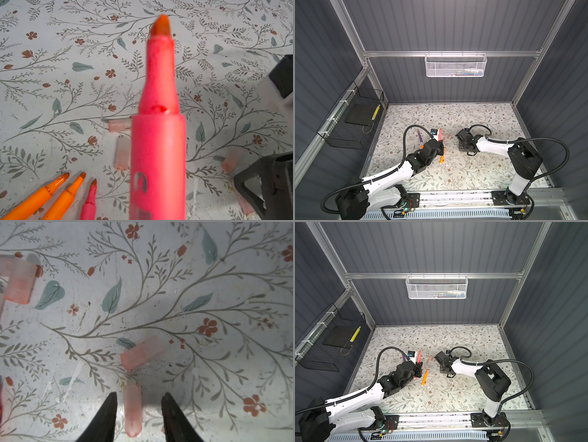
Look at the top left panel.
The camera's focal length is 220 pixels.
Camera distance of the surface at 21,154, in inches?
Roughly 10 in.

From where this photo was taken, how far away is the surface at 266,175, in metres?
About 0.19 m.

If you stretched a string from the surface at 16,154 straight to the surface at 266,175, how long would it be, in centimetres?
~26 cm

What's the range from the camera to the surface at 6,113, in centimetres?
Around 28 cm.

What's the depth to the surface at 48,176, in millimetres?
251 mm from the camera.

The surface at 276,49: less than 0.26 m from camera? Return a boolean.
False

